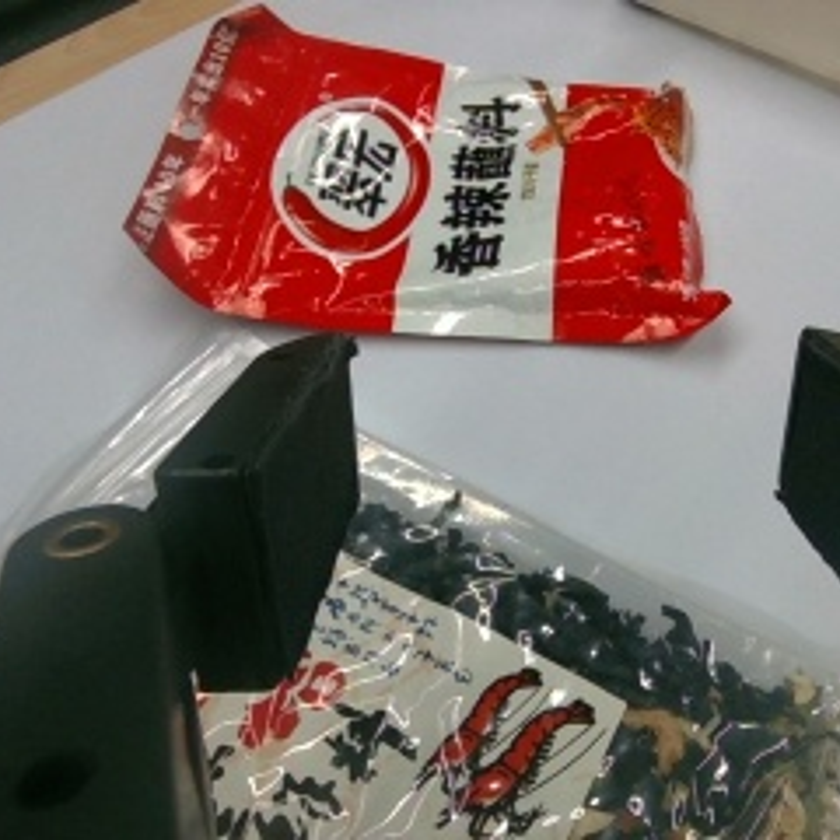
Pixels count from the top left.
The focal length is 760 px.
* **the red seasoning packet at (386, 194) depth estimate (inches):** 12.3
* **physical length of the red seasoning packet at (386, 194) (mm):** 210
